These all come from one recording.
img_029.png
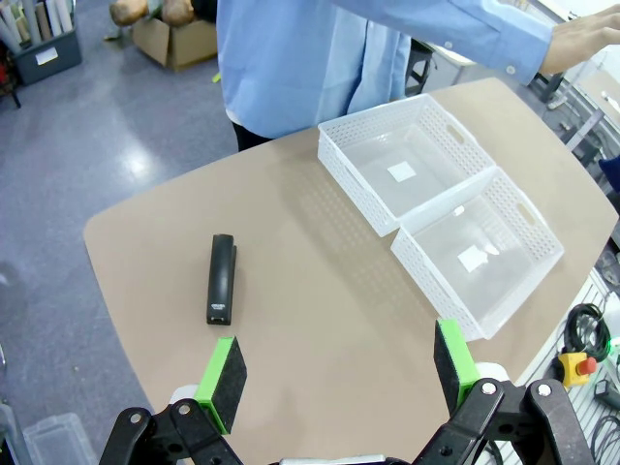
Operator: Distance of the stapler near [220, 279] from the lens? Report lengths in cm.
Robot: 43.7cm
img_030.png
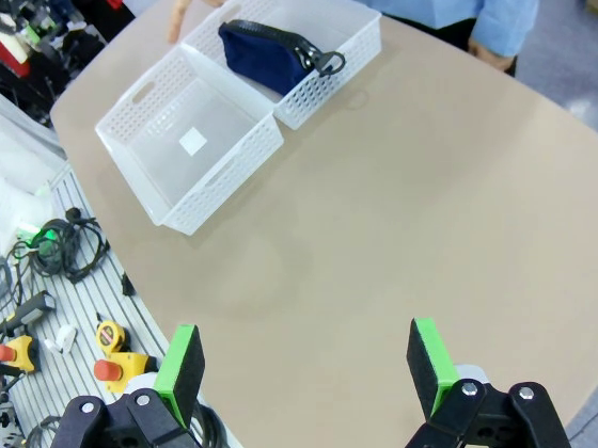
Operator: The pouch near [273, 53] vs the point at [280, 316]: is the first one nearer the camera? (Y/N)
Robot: N
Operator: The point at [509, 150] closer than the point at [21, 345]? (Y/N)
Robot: Y
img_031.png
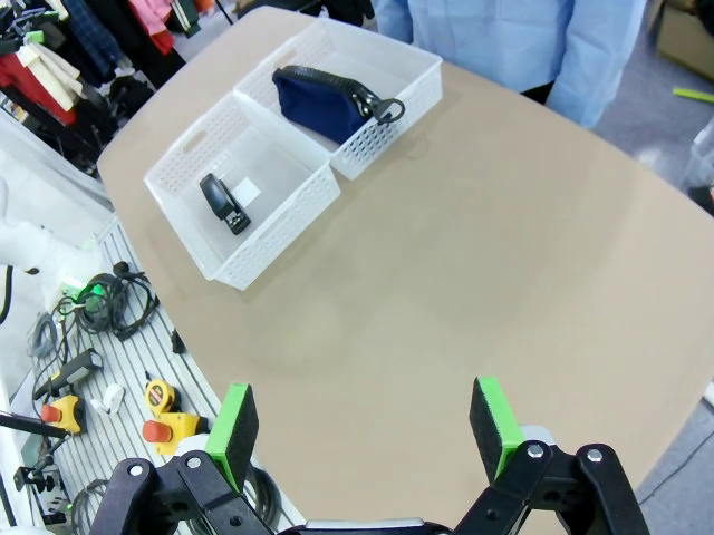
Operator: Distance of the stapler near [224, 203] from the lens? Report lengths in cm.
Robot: 56.9cm
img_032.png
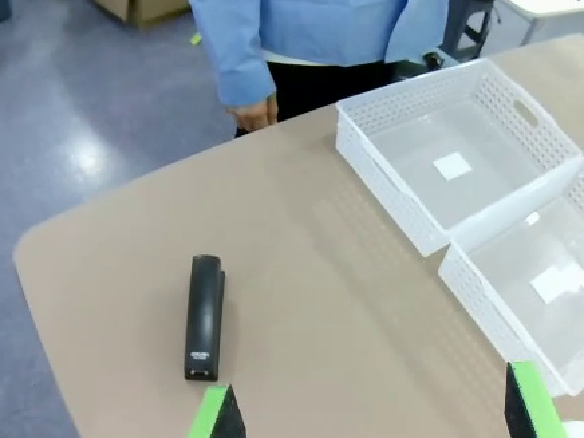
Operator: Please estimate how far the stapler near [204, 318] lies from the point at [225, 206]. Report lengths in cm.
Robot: 16.5cm
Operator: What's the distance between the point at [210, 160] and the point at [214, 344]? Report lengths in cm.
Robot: 25.3cm
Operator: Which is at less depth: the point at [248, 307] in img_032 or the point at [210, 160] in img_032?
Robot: the point at [248, 307] in img_032
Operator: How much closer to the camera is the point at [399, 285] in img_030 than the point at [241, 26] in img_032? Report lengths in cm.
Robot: 19.6cm
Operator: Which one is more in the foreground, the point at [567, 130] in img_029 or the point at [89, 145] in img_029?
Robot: the point at [89, 145] in img_029
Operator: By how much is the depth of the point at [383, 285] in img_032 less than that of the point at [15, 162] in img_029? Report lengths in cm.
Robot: 98.0cm
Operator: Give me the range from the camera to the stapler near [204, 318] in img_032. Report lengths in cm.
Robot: 44.1cm
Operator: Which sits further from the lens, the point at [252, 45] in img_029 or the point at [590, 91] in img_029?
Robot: the point at [590, 91] in img_029
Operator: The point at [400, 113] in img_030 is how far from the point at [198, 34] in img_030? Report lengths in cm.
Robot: 39.1cm
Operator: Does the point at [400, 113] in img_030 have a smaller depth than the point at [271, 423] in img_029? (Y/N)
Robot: N
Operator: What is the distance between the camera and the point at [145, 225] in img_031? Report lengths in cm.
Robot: 67.5cm
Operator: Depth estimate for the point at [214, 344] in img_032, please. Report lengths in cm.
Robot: 44.0cm
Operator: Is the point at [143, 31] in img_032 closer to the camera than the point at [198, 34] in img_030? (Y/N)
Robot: N
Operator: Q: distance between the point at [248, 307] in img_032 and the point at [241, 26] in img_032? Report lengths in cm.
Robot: 36.9cm
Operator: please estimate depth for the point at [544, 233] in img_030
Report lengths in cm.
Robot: 38.3cm
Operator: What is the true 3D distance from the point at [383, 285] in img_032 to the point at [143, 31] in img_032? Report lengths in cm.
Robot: 207.9cm
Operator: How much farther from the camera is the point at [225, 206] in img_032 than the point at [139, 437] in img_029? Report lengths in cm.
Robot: 48.4cm
